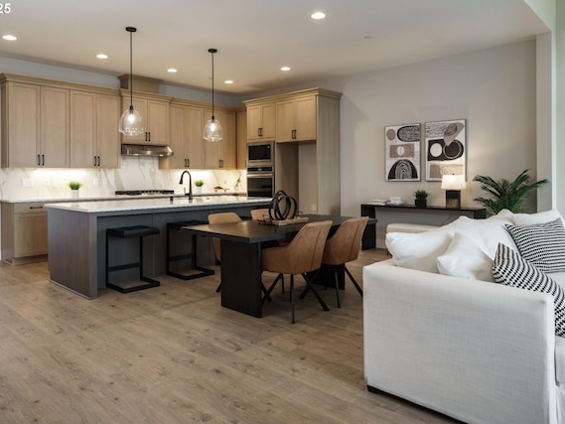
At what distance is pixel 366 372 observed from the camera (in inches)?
95.4

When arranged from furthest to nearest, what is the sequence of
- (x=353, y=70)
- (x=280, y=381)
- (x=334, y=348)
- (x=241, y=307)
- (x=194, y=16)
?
1. (x=353, y=70)
2. (x=194, y=16)
3. (x=241, y=307)
4. (x=334, y=348)
5. (x=280, y=381)

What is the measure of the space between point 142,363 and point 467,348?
6.37 ft

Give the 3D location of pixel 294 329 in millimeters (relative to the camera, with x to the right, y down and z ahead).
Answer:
(93, 915, 3467)

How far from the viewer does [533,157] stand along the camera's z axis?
221 inches

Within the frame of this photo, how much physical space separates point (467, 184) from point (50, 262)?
540cm

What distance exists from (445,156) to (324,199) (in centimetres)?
200

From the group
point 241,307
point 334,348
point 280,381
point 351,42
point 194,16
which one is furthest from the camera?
point 351,42

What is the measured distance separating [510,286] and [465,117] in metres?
4.66

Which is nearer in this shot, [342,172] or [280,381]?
[280,381]

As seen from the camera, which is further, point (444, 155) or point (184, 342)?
point (444, 155)

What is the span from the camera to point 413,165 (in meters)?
6.65

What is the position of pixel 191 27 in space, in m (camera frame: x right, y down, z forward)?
(-1.02, -2.07, 4.98)

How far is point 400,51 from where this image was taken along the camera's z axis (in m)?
5.99

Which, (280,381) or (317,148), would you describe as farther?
(317,148)

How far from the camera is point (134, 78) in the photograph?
7.40 meters

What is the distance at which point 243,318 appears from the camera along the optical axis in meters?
3.72

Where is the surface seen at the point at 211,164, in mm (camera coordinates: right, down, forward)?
(-1386, -925, 8611)

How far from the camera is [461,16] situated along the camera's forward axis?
15.4 feet

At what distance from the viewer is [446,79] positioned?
631 centimetres

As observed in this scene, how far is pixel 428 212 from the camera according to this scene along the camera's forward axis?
21.4 feet

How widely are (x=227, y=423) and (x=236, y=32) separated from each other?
4.34m

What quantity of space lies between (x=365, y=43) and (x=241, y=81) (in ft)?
9.61
